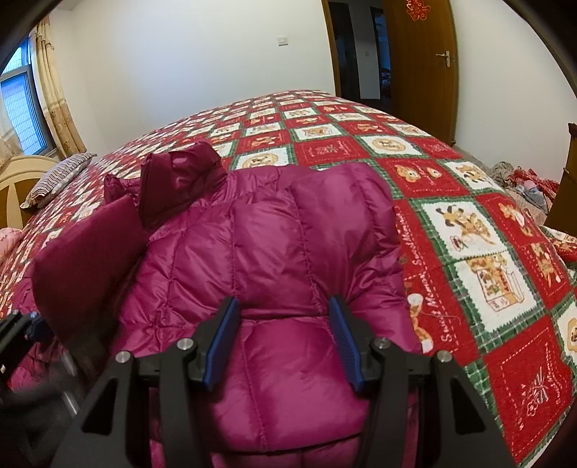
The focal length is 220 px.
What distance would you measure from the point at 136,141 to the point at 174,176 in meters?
1.048

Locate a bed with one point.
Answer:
[479,202]

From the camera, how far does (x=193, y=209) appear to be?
0.678ft

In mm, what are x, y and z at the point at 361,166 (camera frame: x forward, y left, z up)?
(150, -60, 59)

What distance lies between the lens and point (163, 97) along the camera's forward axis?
57.94 inches

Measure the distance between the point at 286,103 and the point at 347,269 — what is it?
68.1 cm

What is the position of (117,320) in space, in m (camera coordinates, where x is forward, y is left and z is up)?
(0.115, 0.112, -0.052)

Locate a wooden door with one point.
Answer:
(418, 68)

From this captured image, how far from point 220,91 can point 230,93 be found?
0.296 ft

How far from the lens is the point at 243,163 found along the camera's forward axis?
30.0 centimetres

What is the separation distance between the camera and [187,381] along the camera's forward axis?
59mm

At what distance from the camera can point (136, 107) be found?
1.443 meters

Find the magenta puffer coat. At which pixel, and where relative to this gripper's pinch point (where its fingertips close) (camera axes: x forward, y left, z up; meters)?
[274, 238], offset (0.002, 0.005, 0.041)

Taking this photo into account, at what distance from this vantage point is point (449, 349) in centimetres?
8.6

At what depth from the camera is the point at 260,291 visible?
118 mm

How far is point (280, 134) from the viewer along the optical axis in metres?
0.370

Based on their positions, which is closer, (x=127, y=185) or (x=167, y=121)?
(x=127, y=185)

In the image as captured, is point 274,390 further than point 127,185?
No

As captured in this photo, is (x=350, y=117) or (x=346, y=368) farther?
(x=350, y=117)

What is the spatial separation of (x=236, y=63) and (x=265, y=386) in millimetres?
2167
